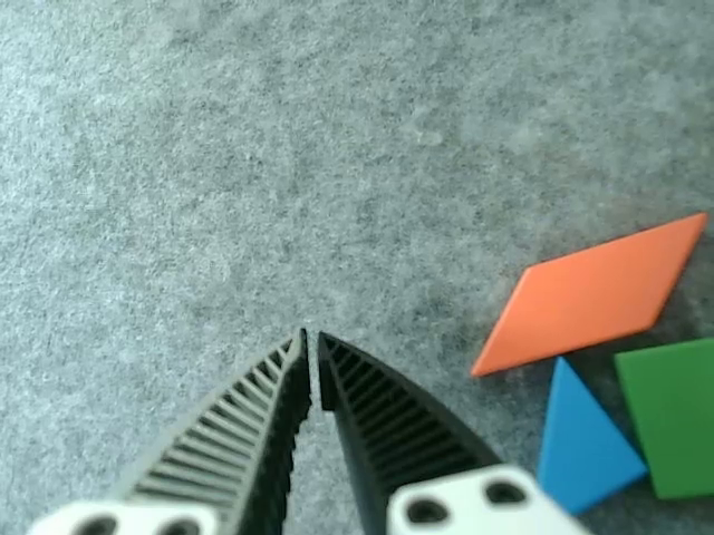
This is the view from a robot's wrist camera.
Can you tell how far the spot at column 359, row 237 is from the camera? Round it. I'd estimate 17 centimeters.
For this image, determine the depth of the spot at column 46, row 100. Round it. Roughly 24 centimeters.
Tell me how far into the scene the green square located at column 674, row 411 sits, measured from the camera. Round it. It's about 12 centimeters away.
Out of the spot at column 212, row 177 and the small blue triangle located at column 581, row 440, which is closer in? That would be the small blue triangle located at column 581, row 440.
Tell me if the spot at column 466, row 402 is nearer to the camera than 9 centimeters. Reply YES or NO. NO
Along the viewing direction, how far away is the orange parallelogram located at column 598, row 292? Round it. I'd estimate 13 centimeters.
